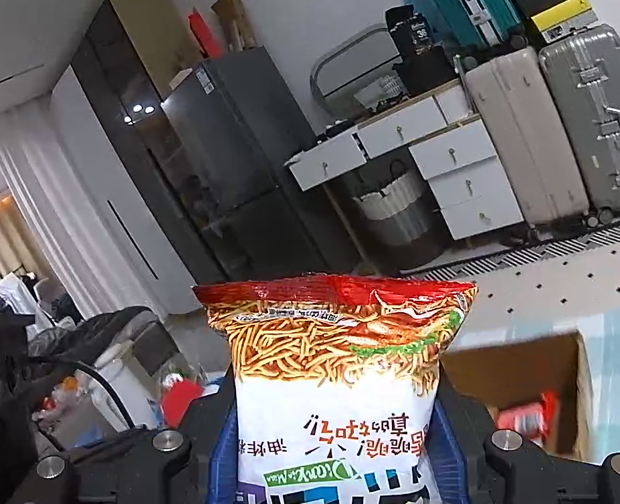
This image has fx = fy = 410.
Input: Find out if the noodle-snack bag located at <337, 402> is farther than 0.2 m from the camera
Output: no
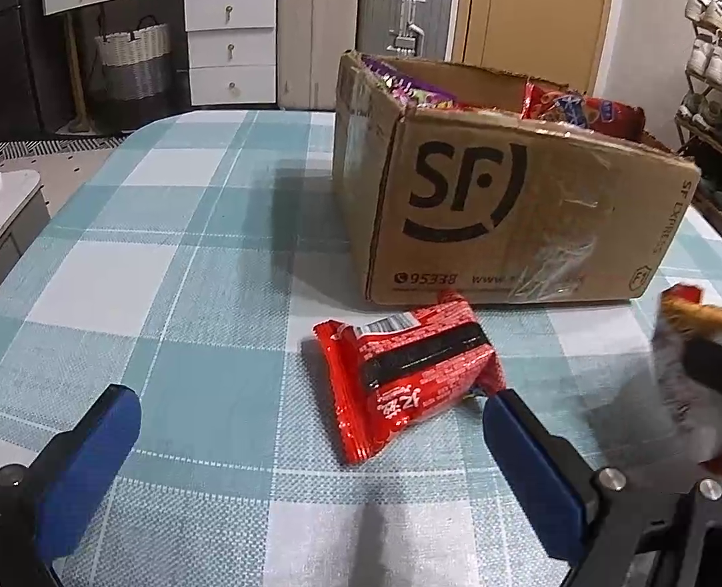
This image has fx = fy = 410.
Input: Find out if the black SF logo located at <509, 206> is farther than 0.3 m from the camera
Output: no
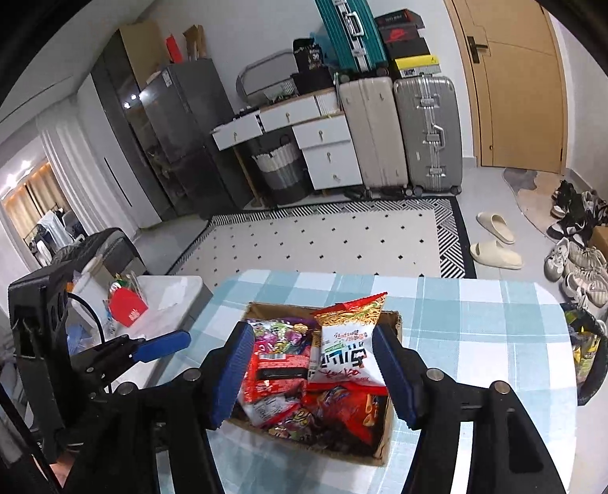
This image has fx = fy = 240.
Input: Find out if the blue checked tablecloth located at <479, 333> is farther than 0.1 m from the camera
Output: yes
